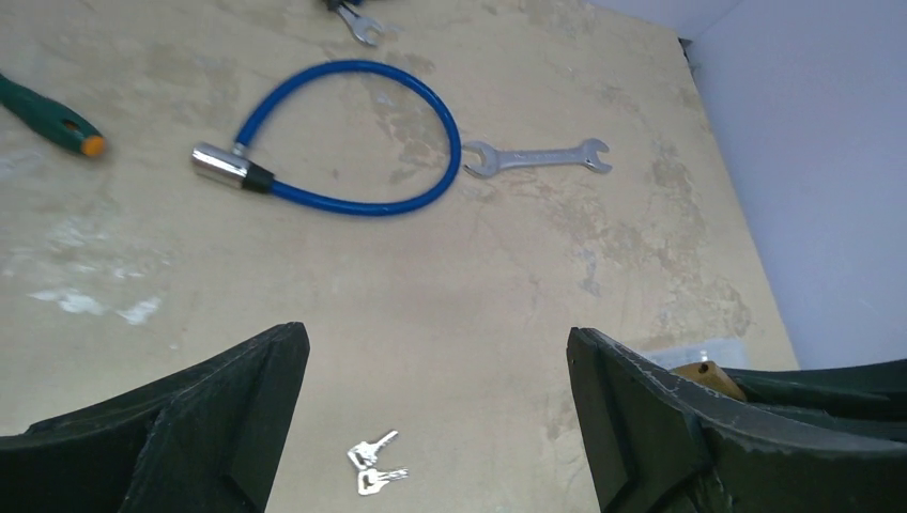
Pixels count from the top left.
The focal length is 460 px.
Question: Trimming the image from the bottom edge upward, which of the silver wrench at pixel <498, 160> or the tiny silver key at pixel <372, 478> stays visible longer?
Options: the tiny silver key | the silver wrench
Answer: the silver wrench

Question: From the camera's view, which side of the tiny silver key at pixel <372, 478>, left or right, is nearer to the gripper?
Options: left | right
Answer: right

